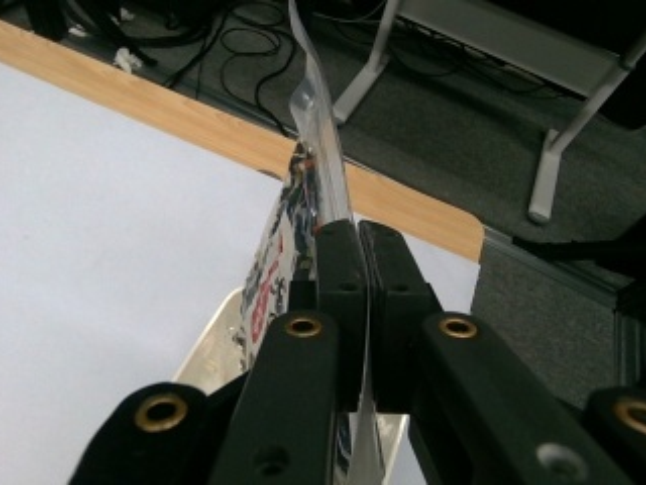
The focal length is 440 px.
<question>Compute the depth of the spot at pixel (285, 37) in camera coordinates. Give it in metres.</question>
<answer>Around 1.704 metres.</answer>
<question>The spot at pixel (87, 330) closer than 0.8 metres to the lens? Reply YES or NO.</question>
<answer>YES.</answer>
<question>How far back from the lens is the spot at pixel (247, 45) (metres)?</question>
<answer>It's 1.632 metres away.</answer>
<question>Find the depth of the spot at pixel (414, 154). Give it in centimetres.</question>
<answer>The spot at pixel (414, 154) sits about 147.3 centimetres away.</answer>
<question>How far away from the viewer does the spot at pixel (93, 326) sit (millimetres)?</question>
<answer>The depth is 350 millimetres.</answer>
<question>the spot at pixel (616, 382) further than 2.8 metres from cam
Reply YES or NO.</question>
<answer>NO.</answer>
